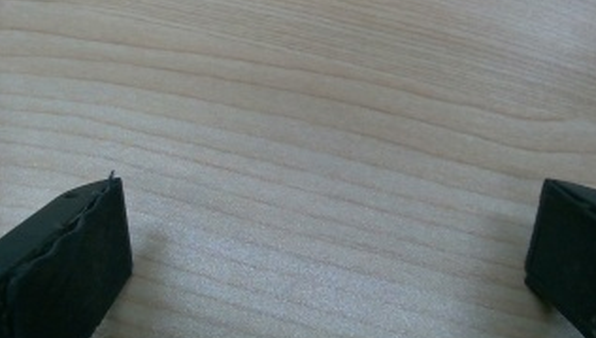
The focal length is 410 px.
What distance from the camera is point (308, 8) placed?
134mm

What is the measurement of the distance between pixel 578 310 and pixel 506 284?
2.3 cm

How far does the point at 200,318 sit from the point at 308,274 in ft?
0.086

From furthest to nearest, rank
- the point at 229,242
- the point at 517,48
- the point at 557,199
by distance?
the point at 517,48 > the point at 229,242 > the point at 557,199

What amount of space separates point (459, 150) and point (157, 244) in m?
0.082

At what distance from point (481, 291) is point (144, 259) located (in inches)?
3.12

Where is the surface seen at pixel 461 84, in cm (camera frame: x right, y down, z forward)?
(4.8, -2.5, 12.1)

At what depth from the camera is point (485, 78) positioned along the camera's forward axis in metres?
0.122

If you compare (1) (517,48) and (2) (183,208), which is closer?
(2) (183,208)

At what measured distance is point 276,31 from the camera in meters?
0.129

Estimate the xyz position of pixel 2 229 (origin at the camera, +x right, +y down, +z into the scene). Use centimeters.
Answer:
(-7.3, 1.5, 10.0)

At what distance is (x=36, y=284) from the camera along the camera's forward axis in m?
0.056

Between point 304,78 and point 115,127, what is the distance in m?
0.055

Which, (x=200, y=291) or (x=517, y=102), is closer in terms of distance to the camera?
(x=200, y=291)

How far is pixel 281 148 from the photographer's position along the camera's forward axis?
111 mm

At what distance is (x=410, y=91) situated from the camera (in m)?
0.119

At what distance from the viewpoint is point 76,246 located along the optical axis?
65 millimetres

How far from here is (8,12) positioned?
0.132 metres

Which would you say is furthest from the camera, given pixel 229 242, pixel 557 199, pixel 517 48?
pixel 517 48

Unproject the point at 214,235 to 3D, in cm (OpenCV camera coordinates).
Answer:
(-2.1, 1.6, 10.0)

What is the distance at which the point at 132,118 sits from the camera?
0.115 m
